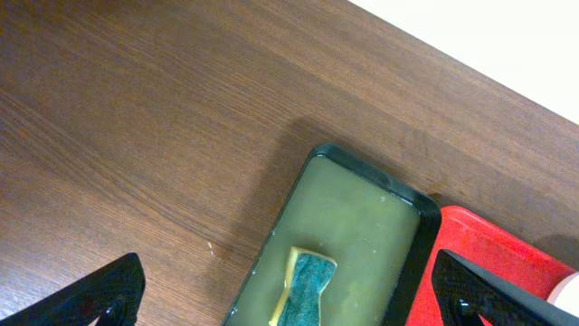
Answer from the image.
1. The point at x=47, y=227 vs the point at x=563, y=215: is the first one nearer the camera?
yes
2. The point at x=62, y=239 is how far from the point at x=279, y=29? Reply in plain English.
Close to 387 mm.
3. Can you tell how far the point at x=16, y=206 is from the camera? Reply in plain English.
The depth is 328 mm.
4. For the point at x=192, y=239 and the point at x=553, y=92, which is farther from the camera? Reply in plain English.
I think the point at x=553, y=92.
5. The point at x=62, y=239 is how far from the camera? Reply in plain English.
About 328 mm from the camera.
